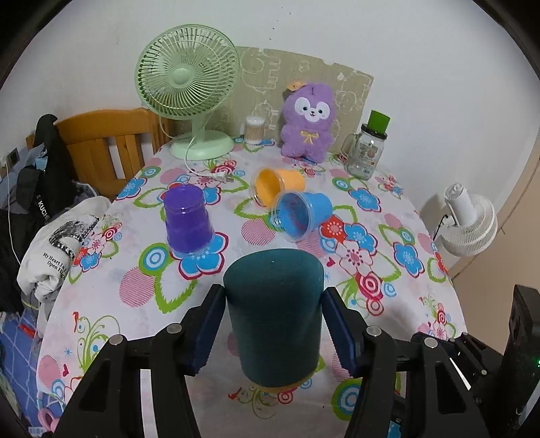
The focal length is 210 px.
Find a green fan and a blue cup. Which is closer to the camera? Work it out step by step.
Green fan: pixel (186, 73), depth ≈ 27.2 cm
Blue cup: pixel (299, 213), depth ≈ 34.7 cm
Compare the depths: 27.2 < 34.7
Closer: green fan
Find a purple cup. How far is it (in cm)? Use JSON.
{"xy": [190, 231], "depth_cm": 25.7}
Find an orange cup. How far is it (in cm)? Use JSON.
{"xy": [269, 183], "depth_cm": 36.8}
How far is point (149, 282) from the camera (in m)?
0.24
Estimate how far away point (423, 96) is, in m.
0.42
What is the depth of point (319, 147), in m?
0.50
